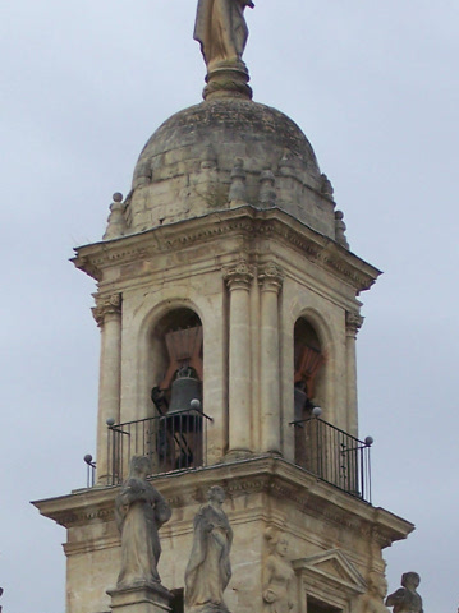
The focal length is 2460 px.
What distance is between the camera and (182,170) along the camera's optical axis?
1450 inches

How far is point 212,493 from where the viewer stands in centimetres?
3241

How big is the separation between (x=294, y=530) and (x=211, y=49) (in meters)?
8.49

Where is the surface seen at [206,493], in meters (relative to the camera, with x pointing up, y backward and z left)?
(-2.60, -34.16, 0.32)

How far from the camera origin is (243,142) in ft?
121

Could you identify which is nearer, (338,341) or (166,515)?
(166,515)

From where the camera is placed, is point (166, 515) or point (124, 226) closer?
point (166, 515)

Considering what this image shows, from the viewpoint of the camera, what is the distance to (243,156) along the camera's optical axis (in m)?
36.9

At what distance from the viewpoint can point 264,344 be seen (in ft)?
115

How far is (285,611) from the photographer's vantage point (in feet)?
111

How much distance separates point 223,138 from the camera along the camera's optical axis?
1458 inches

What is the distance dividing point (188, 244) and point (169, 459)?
317 centimetres

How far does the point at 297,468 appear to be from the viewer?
112 ft

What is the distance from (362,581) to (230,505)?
2.69 metres

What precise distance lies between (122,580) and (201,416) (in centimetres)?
475

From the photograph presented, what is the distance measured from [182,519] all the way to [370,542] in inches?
127

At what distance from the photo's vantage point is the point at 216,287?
35.7m

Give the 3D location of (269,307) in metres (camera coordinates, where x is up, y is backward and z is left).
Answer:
(-0.01, -35.41, -0.57)

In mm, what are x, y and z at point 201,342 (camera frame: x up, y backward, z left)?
(-533, -36059, 412)

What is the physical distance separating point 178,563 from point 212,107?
296 inches
